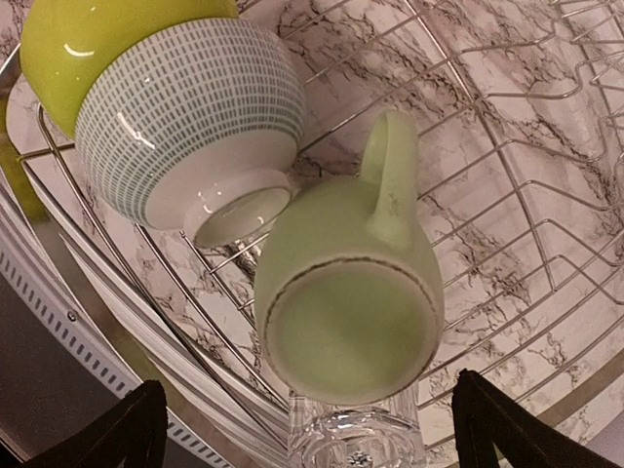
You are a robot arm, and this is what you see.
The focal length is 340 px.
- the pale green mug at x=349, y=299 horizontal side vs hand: Right.
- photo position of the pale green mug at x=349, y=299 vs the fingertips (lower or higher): Higher.
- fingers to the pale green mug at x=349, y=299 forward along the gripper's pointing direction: 1.5 centimeters.
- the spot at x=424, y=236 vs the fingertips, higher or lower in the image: Higher.
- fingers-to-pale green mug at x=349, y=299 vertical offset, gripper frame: Up: 2.8 centimeters.
